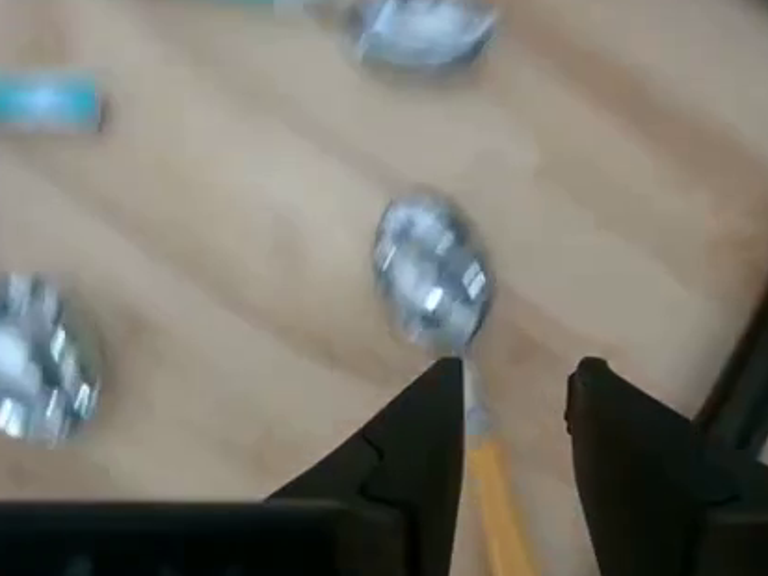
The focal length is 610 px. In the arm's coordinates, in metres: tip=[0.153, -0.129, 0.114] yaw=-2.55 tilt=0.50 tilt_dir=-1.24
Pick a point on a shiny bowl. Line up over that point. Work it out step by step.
Shiny bowl: pixel (436, 279)
Going straight down, the gripper lands at: (442, 372)
Gap right in the image: about -0.003 m
Gap up in the image: about 0.036 m
Image right, in the arm's axes = (cos(yaw), sin(yaw)) = (cos(-2.55), sin(-2.55)) = (-0.830, -0.558)
Image up, in the arm's axes = (-sin(yaw), cos(yaw)) = (0.558, -0.830)
Move = gap right * image right + gap up * image up = -0.003 * (-0.830, -0.558) + 0.036 * (0.558, -0.830) = (0.023, -0.028) m
New position = tip + move = (0.153, -0.129) + (0.023, -0.028) = (0.176, -0.157) m
Length of the move = sqrt(0.023^2 + (-0.028)^2) = 0.036 m
Lined up to begin with (within 0.02 m)? 0.036 >= 0.02, so no
